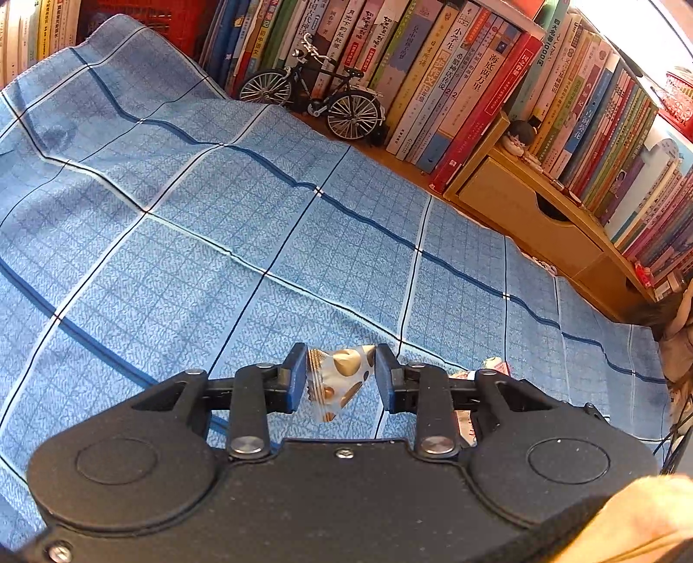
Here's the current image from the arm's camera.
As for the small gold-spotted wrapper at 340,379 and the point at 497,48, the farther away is the point at 497,48.
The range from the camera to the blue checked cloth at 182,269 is 197 millimetres.
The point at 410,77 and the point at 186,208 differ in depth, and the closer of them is the point at 186,208.
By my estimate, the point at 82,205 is 183 millimetres from the camera.
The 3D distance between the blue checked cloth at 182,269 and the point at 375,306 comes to 142 millimetres.
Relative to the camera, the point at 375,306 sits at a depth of 242 millimetres.
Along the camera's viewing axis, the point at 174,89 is 292 millimetres out.
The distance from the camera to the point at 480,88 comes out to 305 millimetres.
